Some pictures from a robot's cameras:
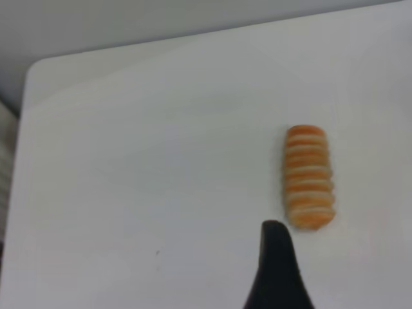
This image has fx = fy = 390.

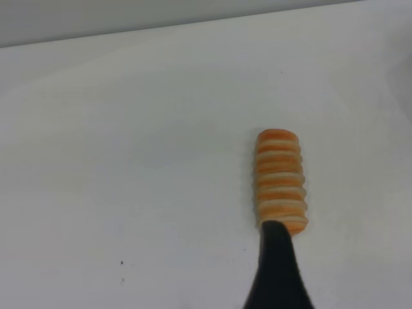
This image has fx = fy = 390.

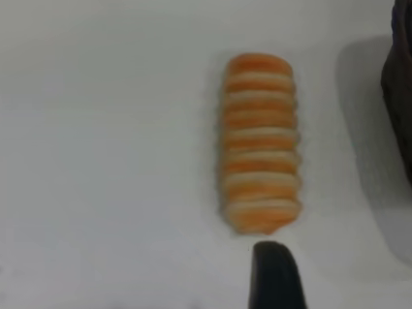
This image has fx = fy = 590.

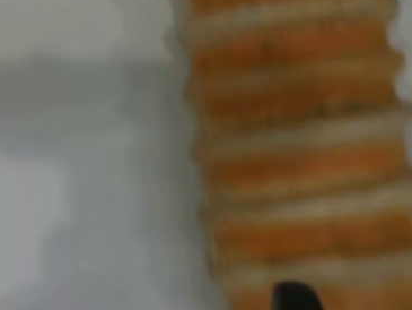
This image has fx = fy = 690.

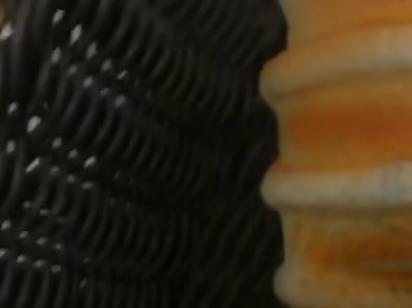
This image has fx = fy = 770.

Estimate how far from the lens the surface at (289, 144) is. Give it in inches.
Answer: 5.1
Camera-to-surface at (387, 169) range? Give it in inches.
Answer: 4.5
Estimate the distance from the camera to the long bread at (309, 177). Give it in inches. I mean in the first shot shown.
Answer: 20.1
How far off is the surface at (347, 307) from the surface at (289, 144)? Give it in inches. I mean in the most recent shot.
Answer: 1.1
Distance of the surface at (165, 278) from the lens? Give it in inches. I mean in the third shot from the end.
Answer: 18.0
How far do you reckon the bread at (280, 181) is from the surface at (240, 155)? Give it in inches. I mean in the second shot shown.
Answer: 3.1
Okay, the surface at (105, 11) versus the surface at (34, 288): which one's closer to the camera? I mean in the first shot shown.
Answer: surface at (34, 288)
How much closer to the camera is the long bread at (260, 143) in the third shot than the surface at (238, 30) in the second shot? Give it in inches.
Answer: 7.1
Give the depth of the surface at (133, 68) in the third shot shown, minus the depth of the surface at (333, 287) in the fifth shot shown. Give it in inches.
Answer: 15.2
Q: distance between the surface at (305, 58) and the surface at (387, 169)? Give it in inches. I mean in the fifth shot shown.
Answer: 0.9
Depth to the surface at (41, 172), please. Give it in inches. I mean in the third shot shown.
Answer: 18.7
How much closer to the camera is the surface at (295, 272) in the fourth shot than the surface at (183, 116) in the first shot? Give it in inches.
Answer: 16.5
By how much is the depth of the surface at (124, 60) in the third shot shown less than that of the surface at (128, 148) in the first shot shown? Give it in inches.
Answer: 3.4
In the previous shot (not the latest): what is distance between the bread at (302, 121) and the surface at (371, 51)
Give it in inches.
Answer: 1.1
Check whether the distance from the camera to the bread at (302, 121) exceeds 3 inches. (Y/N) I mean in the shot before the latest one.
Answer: Y
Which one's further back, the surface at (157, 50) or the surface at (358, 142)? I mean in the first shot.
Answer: surface at (157, 50)
